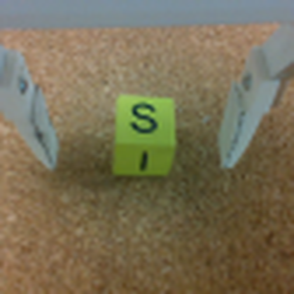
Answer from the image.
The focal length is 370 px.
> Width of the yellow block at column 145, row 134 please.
1.2 inches
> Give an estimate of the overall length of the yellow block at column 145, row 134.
1.8 inches
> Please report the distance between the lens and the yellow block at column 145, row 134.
7.9 inches
